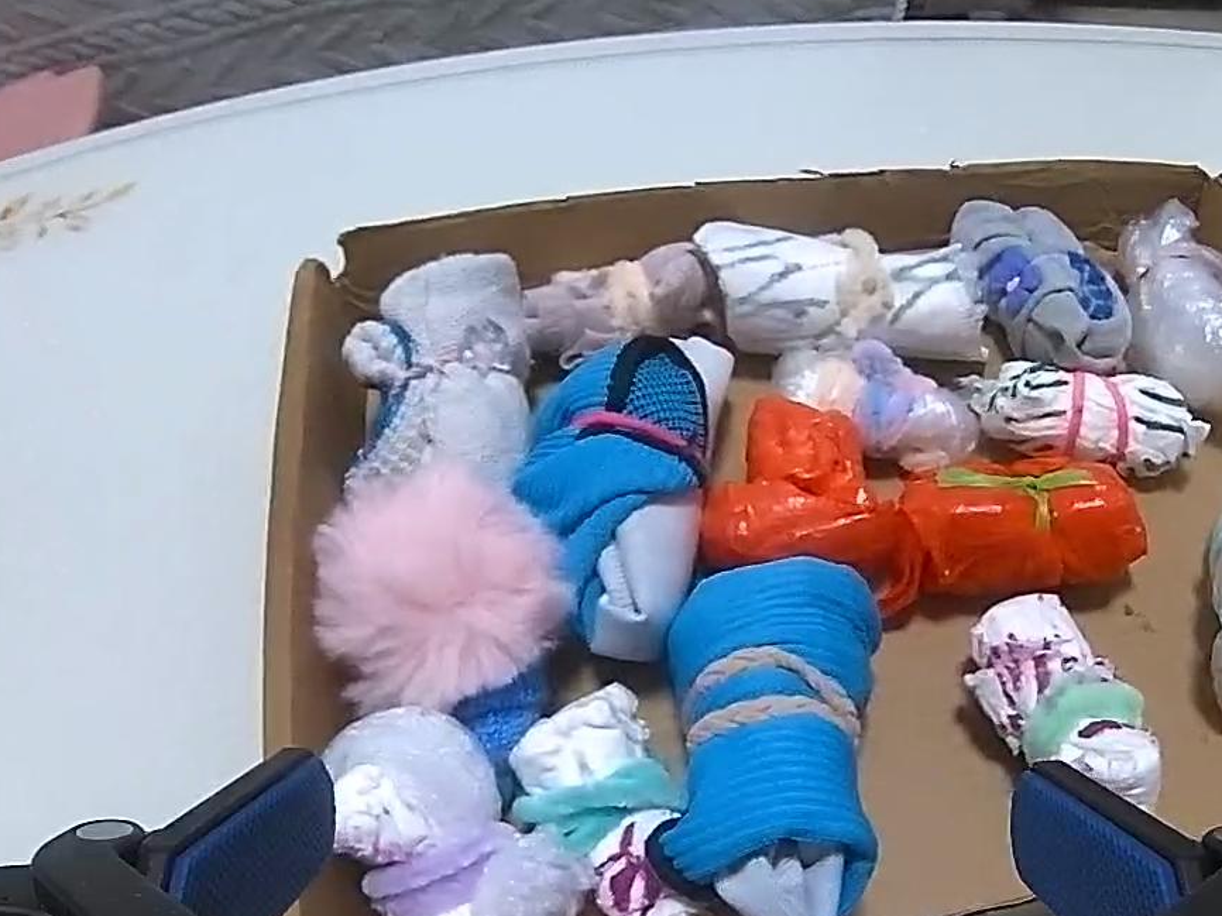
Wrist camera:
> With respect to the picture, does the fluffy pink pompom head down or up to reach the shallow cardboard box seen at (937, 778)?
down
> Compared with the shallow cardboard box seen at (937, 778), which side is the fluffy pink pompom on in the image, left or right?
left
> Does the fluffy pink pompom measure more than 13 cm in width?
no
